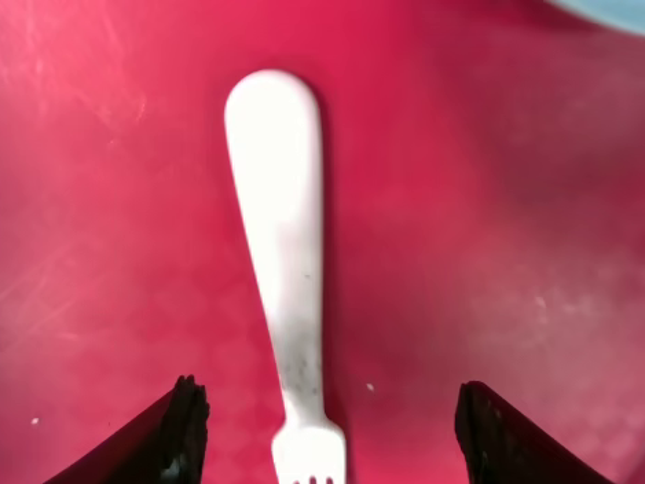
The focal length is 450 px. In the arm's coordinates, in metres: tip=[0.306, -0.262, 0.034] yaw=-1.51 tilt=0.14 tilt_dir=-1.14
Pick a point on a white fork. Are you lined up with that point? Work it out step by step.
White fork: at (279, 261)
Going straight down, the gripper lands at: (315, 314)
Gap right in the picture ~ -0.009 m
Gap up in the picture ~ 0.018 m
Picture right, in the arm's axes = (cos(yaw), sin(yaw)) = (cos(-1.51), sin(-1.51)) = (0.061, -0.998)
Picture up, in the arm's axes = (-sin(yaw), cos(yaw)) = (0.998, 0.061)
Move = gap right * picture right + gap up * picture up = -0.009 * (0.061, -0.998) + 0.018 * (0.998, 0.061) = (0.017, 0.010) m
Target = tip + move = (0.306, -0.262) + (0.017, 0.010) = (0.323, -0.252) m
Length of the move = sqrt(0.017**2 + 0.010**2) = 0.01972 m
Lined up (within 0.02 m)? 0.01972 < 0.02, so yes
